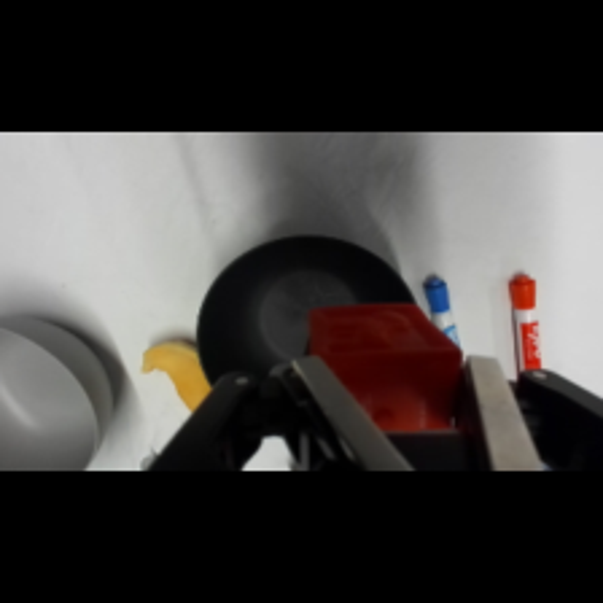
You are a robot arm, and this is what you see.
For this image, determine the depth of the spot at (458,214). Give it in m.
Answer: 0.270 meters
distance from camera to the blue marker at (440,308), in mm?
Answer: 281 millimeters
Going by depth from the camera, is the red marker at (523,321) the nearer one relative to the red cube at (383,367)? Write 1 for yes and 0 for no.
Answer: 0
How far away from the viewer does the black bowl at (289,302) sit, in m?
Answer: 0.293 meters
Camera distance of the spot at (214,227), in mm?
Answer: 282 millimeters
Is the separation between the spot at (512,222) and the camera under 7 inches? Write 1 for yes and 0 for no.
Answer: 0
